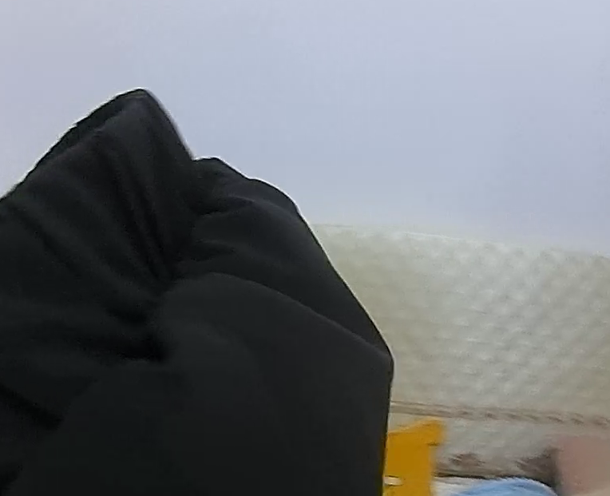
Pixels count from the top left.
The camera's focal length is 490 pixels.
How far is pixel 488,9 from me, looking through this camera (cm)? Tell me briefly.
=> I'd estimate 99.8cm.
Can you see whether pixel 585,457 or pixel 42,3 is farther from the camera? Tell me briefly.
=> Pixel 42,3 is the farther one.
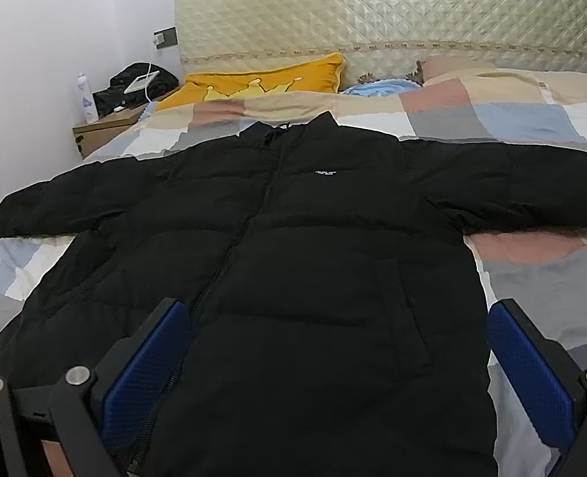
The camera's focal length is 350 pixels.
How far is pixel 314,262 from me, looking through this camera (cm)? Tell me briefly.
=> I'd estimate 39.1cm.
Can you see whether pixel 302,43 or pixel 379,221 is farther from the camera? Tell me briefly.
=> Pixel 302,43 is the farther one.
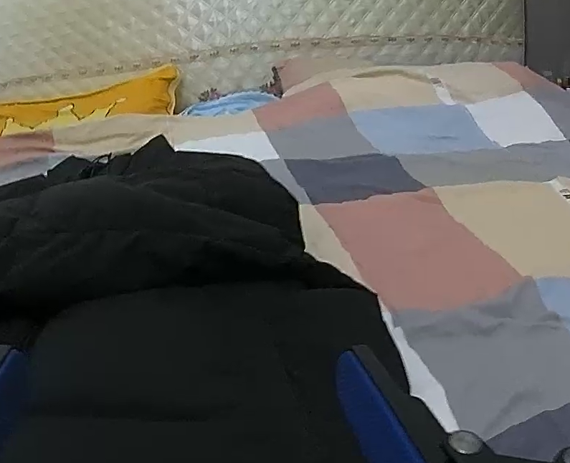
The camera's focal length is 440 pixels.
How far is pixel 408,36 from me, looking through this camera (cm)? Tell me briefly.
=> I'd estimate 112.8cm.
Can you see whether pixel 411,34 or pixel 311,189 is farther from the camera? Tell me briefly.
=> Pixel 411,34 is the farther one.
